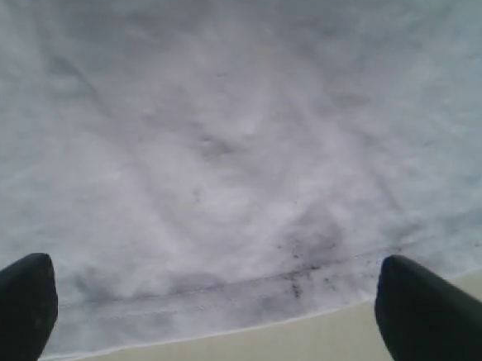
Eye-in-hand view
wrist-cam fingertip alignment to the smudged hem at 200,306: left: 1 centimetre, then down: 5 centimetres
forward reach from fingertips to the smudged hem at 200,306: 6 centimetres
